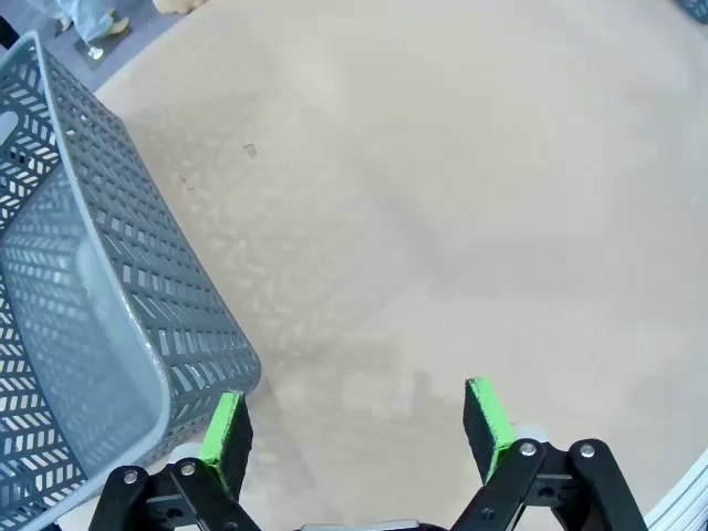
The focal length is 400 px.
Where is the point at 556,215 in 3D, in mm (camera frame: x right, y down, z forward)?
(137, -35, 244)

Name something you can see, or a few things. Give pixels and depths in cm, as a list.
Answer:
- grey basket [100, 321]: 27.1 cm

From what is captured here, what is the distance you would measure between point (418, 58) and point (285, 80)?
0.104 metres

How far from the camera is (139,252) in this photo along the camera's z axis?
0.616 feet

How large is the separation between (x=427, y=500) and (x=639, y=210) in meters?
0.250

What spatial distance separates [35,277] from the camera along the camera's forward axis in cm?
28.7

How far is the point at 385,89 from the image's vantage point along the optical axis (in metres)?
0.274

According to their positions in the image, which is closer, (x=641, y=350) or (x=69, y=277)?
(x=641, y=350)

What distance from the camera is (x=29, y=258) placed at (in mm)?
292

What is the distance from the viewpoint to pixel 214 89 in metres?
0.295

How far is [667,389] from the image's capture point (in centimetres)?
21.4

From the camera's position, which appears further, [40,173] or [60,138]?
[40,173]

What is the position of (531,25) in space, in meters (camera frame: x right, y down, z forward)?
(0.149, -0.202, 0.270)

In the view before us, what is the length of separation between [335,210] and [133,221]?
129mm

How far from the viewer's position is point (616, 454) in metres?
0.212

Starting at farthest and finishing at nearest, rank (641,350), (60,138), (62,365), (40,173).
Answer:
1. (40,173)
2. (62,365)
3. (641,350)
4. (60,138)

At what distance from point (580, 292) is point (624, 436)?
4.30 inches

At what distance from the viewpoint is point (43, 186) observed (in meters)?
0.302
